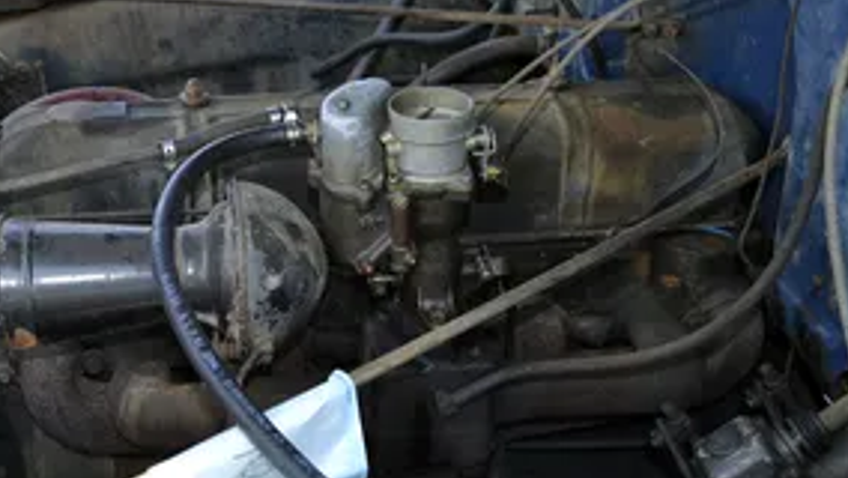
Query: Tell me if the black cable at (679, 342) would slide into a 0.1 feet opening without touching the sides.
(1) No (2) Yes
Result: (2) Yes
